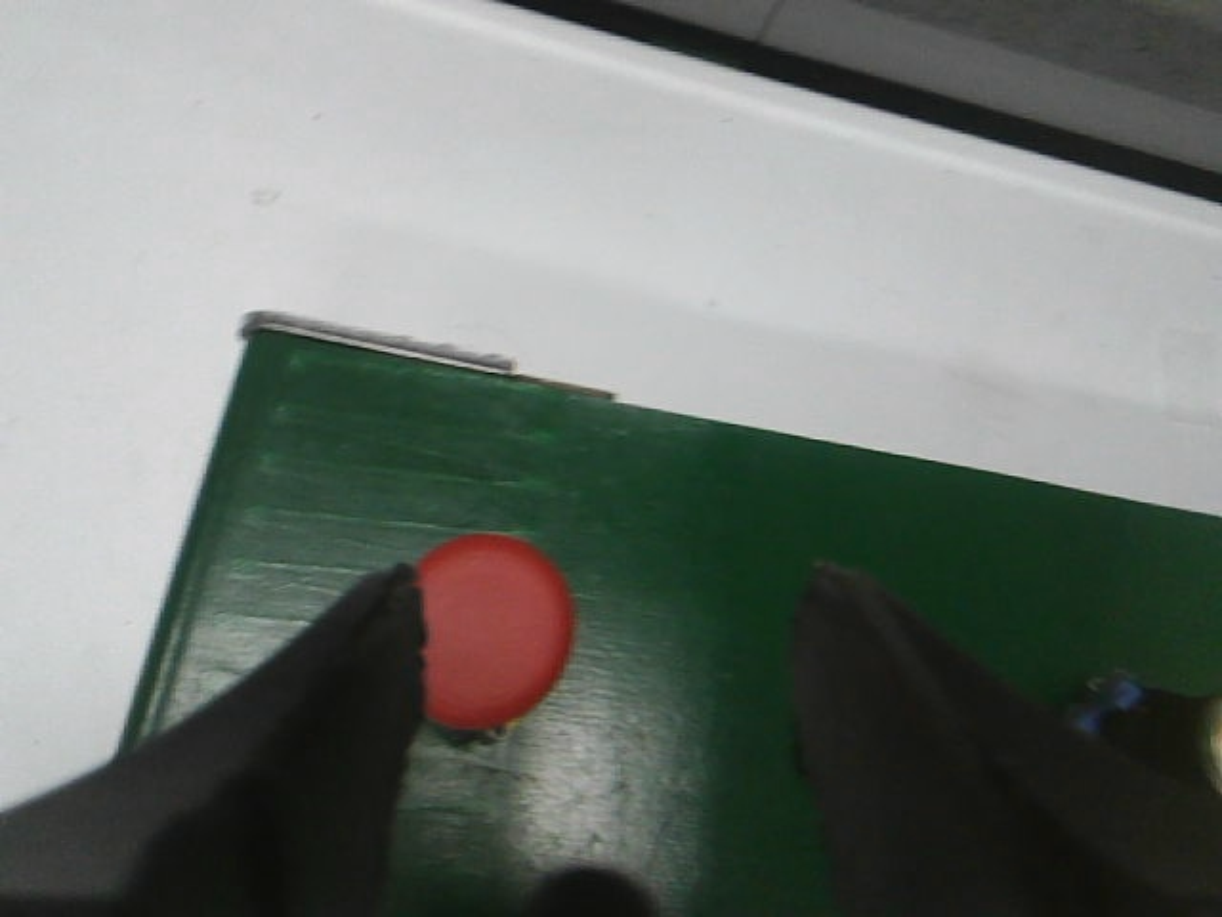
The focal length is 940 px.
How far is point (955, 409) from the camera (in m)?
0.393
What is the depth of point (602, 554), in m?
0.273
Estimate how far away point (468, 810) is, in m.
0.244
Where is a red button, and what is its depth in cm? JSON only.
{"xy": [499, 602], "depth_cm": 20.9}
